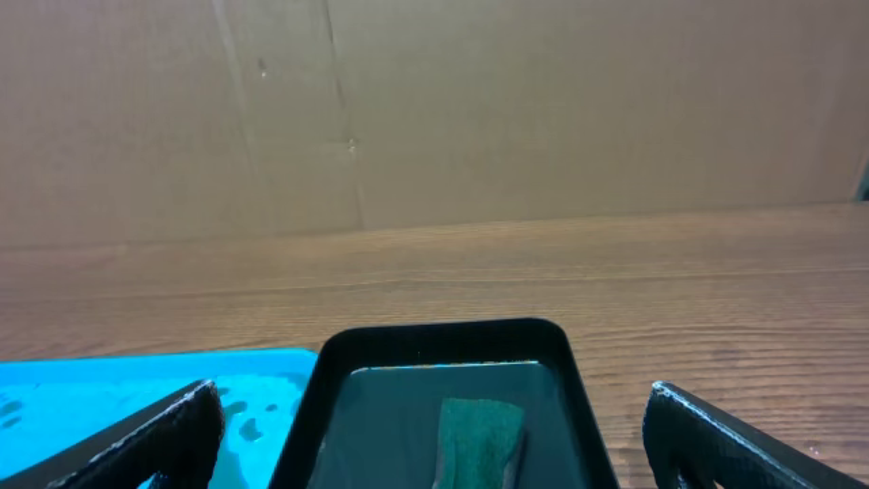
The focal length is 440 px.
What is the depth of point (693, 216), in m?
0.590
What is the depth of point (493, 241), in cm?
58.5
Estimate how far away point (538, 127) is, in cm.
57.8
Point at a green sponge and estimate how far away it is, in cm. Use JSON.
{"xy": [481, 432], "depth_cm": 28.6}
